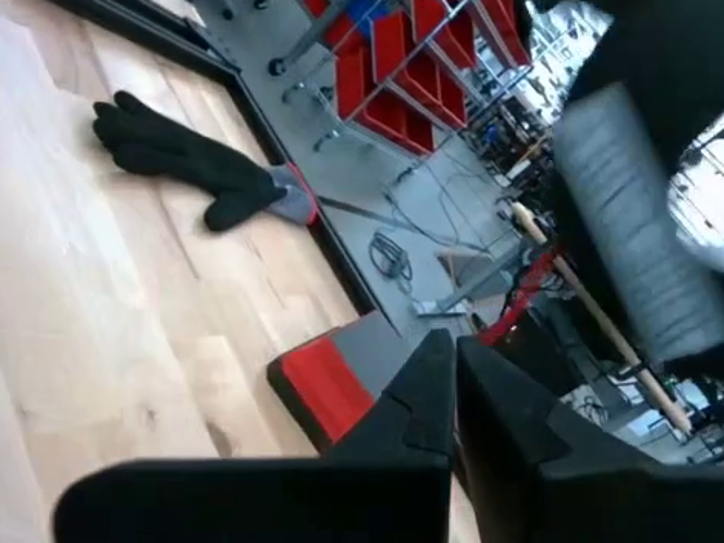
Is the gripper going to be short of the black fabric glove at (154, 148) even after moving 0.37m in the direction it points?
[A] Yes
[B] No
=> B
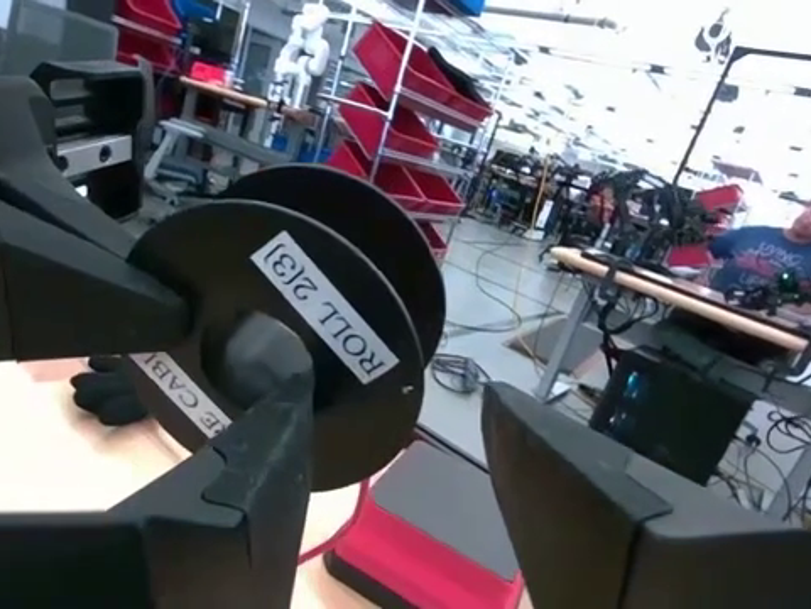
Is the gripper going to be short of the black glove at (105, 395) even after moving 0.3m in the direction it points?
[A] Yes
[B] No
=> B
